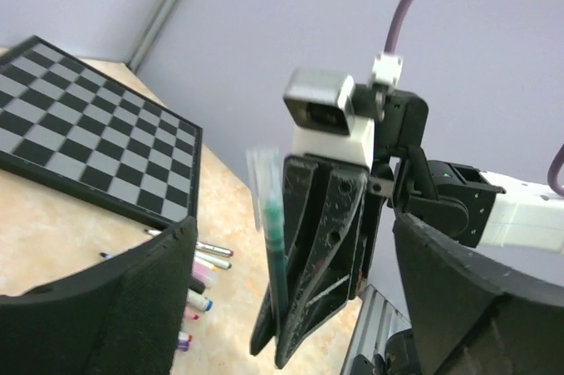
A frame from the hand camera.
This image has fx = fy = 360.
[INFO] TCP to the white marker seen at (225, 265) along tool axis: 5.9 inches
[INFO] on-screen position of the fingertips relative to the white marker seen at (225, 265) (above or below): above
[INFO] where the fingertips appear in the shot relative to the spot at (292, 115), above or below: below
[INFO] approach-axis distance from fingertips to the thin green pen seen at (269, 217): 0.5 inches
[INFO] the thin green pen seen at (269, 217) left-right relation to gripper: left
